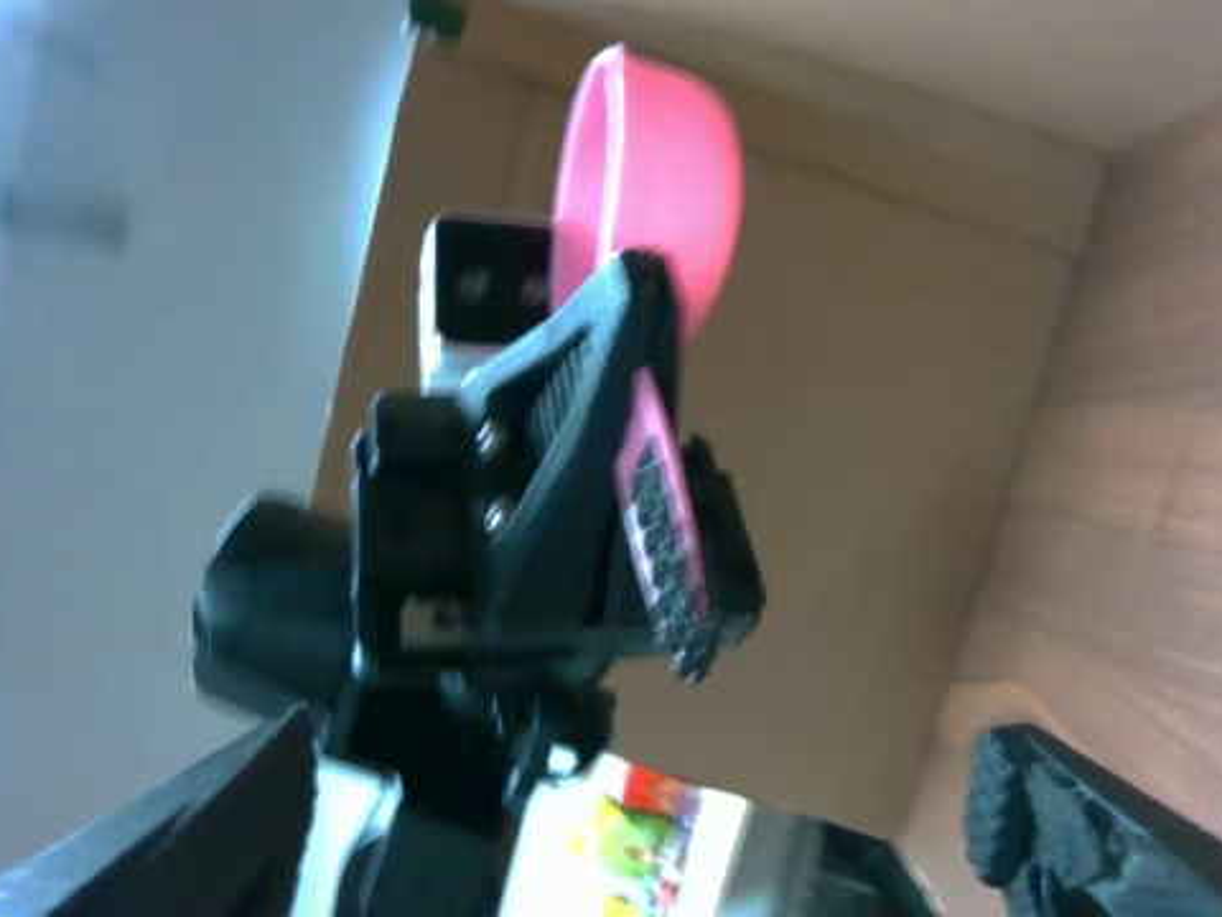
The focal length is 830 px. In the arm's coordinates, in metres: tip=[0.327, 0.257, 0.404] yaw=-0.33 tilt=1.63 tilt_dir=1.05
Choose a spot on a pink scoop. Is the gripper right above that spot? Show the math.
Pink scoop: pixel (650, 169)
Where the gripper would land: right of the image
Offset right in the image ≈ 0.071 m (measured in the arm's xy plane; from this camera angle, the point appears left of the landing spot)
Offset up in the image ≈ 0.097 m
Image right, in the arm's axes = (cos(yaw), sin(yaw)) = (cos(-0.33), sin(-0.33)) = (0.946, -0.324)
Image up, in the arm's axes = (-sin(yaw), cos(yaw)) = (0.324, 0.946)
Move = offset right · image right + offset up · image up = 0.071 · (0.946, -0.324) + 0.097 · (0.324, 0.946) = (0.099, 0.069) m
Goal = tip + move = (0.327, 0.257) + (0.099, 0.069) = (0.426, 0.326) m
Distance to move = √(0.099² + 0.069²) = 0.121 m
Lined up (within 0.02 m)? 0.121 ≥ 0.02, so no
